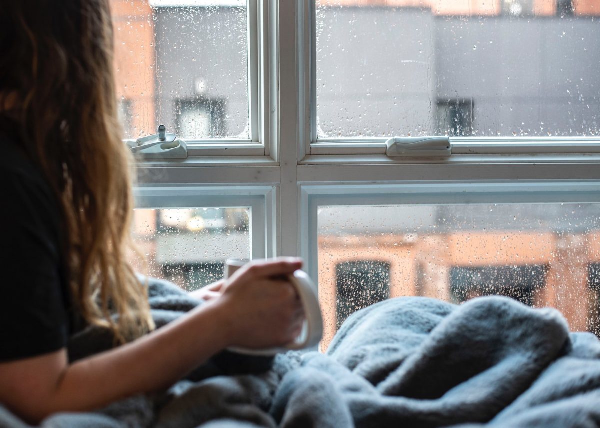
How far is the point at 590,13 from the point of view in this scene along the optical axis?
1245 millimetres

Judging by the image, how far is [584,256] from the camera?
1.26 metres

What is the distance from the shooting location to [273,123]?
3.73 ft

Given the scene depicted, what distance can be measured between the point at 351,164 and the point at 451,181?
0.22 metres

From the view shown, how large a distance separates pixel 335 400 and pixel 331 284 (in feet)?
2.08

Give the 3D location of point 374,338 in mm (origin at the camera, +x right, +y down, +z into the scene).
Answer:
(111, 187, 823)

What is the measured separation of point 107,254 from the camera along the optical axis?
715mm

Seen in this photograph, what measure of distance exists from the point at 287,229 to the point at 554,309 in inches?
21.3

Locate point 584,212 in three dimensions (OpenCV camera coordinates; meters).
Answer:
(0.65, 0.00, 1.26)

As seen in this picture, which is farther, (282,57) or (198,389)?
(282,57)

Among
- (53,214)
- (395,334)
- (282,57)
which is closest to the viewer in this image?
(53,214)

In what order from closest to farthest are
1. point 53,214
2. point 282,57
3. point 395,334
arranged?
point 53,214
point 395,334
point 282,57

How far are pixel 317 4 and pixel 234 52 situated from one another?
205 mm

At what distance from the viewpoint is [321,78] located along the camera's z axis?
3.88 ft

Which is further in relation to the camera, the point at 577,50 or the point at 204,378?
the point at 577,50

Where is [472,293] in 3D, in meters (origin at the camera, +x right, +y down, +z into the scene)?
(0.39, 0.18, 1.23)

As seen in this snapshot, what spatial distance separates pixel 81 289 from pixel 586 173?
105 cm

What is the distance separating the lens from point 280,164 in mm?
1118

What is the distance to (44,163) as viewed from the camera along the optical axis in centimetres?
64

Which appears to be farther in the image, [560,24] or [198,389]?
[560,24]

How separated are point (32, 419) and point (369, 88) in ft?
2.98

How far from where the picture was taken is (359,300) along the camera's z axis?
1.22m

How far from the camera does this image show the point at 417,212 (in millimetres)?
1212
